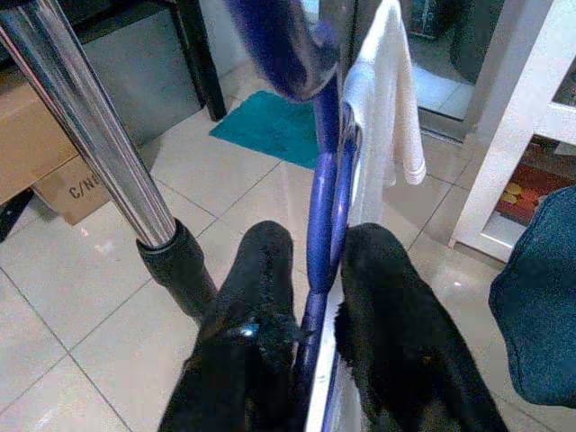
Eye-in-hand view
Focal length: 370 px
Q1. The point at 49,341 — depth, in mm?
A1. 964 mm

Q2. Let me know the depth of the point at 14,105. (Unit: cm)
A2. 96.2 cm

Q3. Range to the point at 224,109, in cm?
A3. 143.2 cm

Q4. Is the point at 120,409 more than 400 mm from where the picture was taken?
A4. Yes

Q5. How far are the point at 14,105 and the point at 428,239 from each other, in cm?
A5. 117.2 cm

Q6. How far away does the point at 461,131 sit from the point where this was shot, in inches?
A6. 47.2 in

